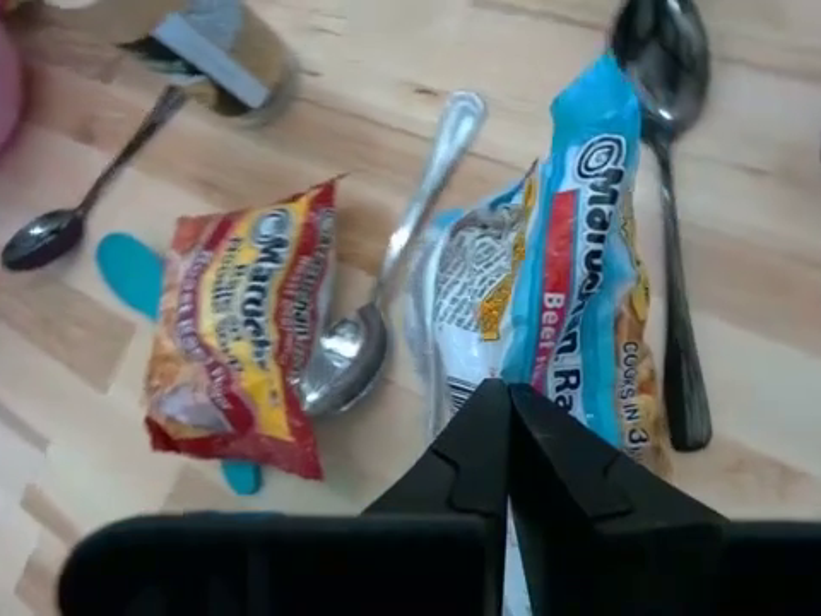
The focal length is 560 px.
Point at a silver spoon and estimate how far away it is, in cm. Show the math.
Location: (344, 367)
Edge pixels: (320, 415), (479, 98)
Size in pixels = √((479 - 320)² + (415 - 98)²) = 355 px
Physical size ≈ 17.8 cm
Depth = focal length · physical size / size in pixels = 560 · 17.8 / 355 = 28.1 cm
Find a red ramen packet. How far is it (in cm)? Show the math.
Location: (245, 293)
Edge pixels: (231, 458), (246, 210)
Size in pixels = √((246 - 231)² + (458 - 210)²) = 248 px
Physical size ≈ 12.0 cm
Depth = focal length · physical size / size in pixels = 560 · 12.0 / 248 = 27.1 cm
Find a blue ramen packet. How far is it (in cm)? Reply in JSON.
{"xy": [527, 298], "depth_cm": 11.4}
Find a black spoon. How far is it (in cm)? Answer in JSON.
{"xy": [52, 233], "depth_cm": 34.9}
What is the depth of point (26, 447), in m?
0.350
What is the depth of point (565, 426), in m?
0.082
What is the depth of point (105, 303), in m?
0.348
